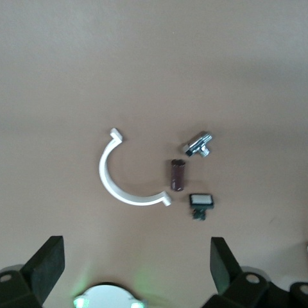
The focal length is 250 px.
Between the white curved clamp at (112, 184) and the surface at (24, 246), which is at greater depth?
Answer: surface at (24, 246)
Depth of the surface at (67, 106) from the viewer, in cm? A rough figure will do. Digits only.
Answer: 48
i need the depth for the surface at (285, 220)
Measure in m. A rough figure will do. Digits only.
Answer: 0.56
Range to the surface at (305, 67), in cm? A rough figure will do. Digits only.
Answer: 43
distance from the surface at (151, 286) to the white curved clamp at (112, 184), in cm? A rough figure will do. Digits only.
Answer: 34
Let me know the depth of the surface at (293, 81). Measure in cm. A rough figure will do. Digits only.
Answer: 44
